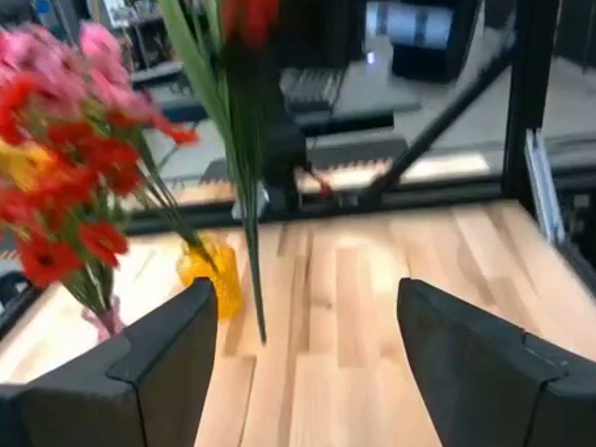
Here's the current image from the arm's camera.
<question>If a printer prints this photo starting from its bottom edge, which of the pink vase at (108, 324) or the red flower at (105, 241) gets printed first?</question>
<answer>the pink vase</answer>
<question>If a loop walks image rows from top to bottom, which of the red flower at (105, 241) or the pink vase at (108, 324) does it hit first?</question>
<answer>the red flower</answer>
<question>Is 'go left' good advice for getting the gripper to the pink vase at (108, 324), judging by the camera view?</question>
<answer>yes</answer>
